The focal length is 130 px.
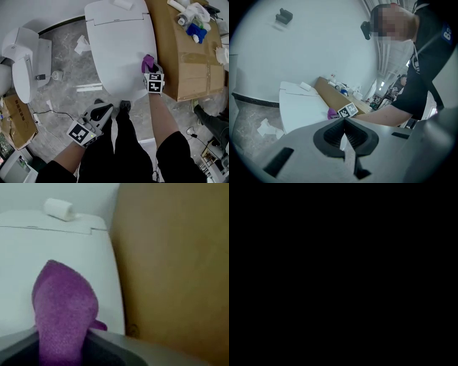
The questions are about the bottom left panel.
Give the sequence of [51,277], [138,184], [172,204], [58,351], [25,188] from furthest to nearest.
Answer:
[25,188]
[138,184]
[172,204]
[51,277]
[58,351]

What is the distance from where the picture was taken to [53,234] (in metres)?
0.279

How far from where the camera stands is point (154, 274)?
149 mm

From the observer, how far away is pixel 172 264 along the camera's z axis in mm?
124

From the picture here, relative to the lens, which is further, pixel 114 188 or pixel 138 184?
pixel 114 188

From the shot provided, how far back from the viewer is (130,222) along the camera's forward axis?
11.10 inches

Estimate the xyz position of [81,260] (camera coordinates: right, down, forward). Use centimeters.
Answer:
(-5.8, -2.4, 22.6)

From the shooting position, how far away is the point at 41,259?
7.72 inches

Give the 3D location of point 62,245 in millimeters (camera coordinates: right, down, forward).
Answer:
(-107, -61, 249)

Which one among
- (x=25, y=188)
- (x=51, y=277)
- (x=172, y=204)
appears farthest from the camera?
(x=25, y=188)

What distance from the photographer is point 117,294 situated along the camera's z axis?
0.623ft

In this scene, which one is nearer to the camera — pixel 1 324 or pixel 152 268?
pixel 1 324

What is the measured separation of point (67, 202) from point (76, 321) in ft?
1.220

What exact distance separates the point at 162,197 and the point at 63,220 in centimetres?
30.0

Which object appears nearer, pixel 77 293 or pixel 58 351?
pixel 58 351

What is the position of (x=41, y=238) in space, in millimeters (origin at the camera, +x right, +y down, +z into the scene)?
(-162, -84, 249)

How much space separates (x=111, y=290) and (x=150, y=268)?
2.53 inches

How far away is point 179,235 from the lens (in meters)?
0.122

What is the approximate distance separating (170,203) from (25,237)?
286mm

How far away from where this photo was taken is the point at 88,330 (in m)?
0.095

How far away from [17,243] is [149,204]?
266 mm

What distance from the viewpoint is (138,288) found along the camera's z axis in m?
0.179

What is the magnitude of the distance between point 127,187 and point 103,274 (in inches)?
12.61
